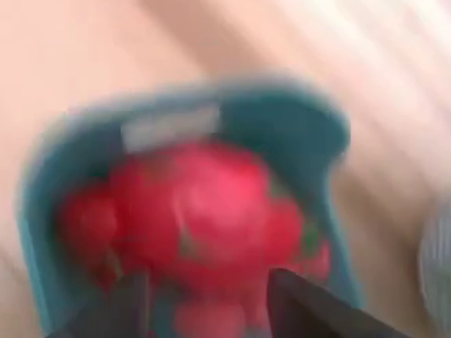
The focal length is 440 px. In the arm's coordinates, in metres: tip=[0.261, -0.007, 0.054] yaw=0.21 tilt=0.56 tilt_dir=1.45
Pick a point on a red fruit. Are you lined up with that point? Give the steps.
Red fruit: pixel (210, 320)
Where the gripper would land: (186, 281)
Error right in the picture ~ 0.014 m
Error up in the picture ~ -0.013 m
Picture right, in the arm's axes = (cos(yaw), sin(yaw)) = (cos(0.21), sin(0.21)) = (0.978, 0.208)
Picture up, in the arm's axes = (-sin(yaw), cos(yaw)) = (-0.208, 0.978)
Move = error right * picture right + error up * picture up = 0.014 * (0.978, 0.208) + (-0.013) * (-0.208, 0.978) = (0.016, -0.010) m
Target = tip + move = (0.261, -0.007) + (0.016, -0.010) = (0.277, -0.017) m
Length of the move = sqrt(0.016**2 + (-0.010)**2) = 0.019 m
Lined up (within 0.02 m)? 0.019 < 0.02, so yes
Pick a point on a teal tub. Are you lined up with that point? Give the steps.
Teal tub: pixel (267, 115)
Where the gripper would land: (186, 281)
Error right in the picture ~ 0.026 m
Error up in the picture ~ 0.054 m
Picture right, in the arm's axes = (cos(yaw), sin(yaw)) = (cos(0.21), sin(0.21)) = (0.978, 0.208)
Picture up, in the arm's axes = (-sin(yaw), cos(yaw)) = (-0.208, 0.978)
Move = error right * picture right + error up * picture up = 0.026 * (0.978, 0.208) + 0.054 * (-0.208, 0.978) = (0.014, 0.058) m
Target = tip + move = (0.261, -0.007) + (0.014, 0.058) = (0.275, 0.051) m
Length of the move = sqrt(0.014**2 + 0.058**2) = 0.060 m
Lined up (within 0.02 m)? 0.060 >= 0.02, so no
